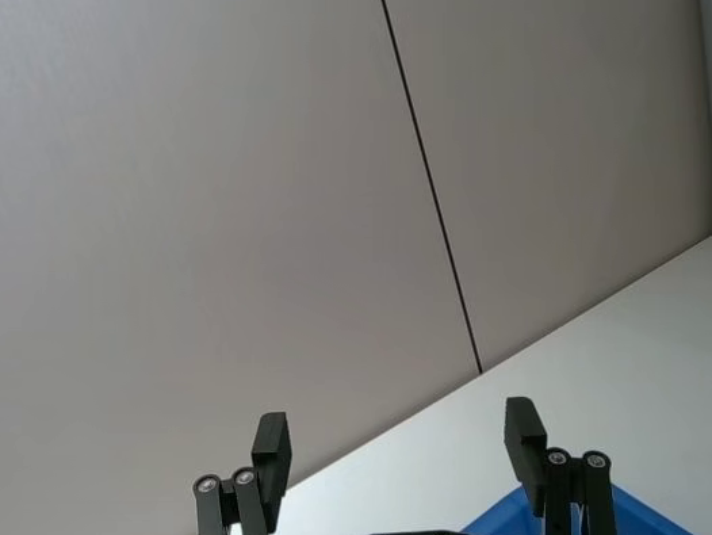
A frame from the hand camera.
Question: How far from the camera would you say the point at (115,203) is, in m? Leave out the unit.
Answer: 0.42

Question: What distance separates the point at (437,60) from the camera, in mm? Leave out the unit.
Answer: 512

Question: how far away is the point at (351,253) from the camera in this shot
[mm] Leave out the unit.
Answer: 513

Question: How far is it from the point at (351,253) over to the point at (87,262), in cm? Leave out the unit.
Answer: 23

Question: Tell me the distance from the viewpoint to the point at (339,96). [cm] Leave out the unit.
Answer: 48

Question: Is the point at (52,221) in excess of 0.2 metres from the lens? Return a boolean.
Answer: true

